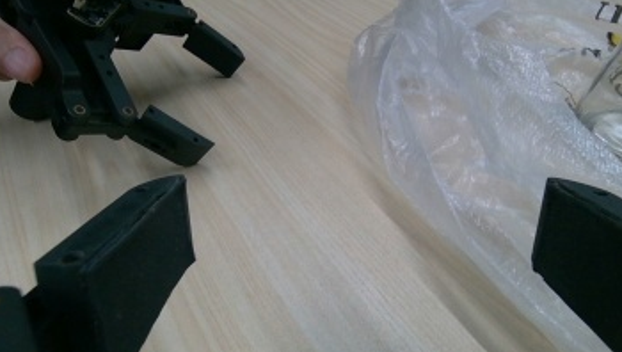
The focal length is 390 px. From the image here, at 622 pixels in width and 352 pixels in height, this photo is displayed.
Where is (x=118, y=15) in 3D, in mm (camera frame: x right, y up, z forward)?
(-111, 93, 223)

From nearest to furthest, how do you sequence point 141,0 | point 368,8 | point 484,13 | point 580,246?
point 580,246, point 141,0, point 484,13, point 368,8

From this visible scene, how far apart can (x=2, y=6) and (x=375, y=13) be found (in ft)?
0.901

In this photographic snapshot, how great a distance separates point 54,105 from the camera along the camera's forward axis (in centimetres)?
18.5

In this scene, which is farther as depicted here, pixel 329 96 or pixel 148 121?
pixel 329 96

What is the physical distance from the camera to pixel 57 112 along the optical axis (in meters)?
0.184

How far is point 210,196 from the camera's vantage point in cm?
22.0

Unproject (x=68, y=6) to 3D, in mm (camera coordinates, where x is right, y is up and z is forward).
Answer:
(-122, 85, 195)

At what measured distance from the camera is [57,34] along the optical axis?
0.189 meters

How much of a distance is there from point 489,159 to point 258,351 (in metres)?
0.123

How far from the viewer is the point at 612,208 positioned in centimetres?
7.5

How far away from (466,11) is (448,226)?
0.186m

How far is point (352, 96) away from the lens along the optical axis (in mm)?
269

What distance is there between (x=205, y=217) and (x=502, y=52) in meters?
0.164

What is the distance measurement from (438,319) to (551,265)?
88 millimetres

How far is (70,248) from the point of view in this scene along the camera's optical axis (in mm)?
64

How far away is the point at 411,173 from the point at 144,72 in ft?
0.761

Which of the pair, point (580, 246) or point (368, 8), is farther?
point (368, 8)

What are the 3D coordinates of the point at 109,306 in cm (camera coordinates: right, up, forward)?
(-3.3, -2.1, 6.4)

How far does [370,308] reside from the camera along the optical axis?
17.2cm

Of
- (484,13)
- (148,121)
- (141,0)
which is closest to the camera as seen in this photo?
(148,121)

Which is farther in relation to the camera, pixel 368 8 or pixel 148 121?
pixel 368 8

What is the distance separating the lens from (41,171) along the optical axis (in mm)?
239
